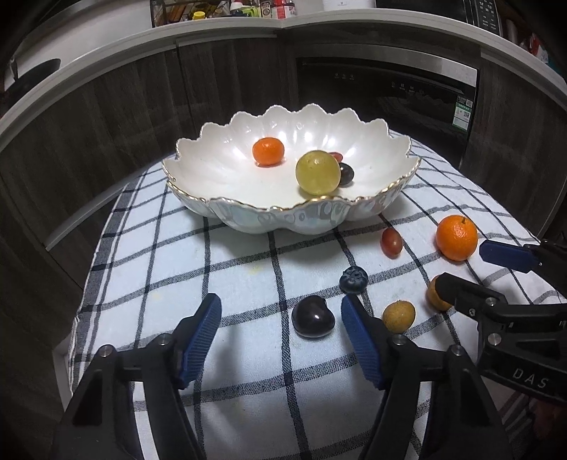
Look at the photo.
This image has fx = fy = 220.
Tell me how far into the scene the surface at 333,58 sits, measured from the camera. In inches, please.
About 18.7 inches
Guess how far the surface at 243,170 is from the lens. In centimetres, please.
About 28.7 centimetres
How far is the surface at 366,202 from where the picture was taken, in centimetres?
About 14.4 centimetres
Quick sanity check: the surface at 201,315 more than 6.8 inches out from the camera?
No
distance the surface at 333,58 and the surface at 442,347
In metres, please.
About 0.733 metres
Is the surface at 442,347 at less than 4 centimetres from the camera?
No
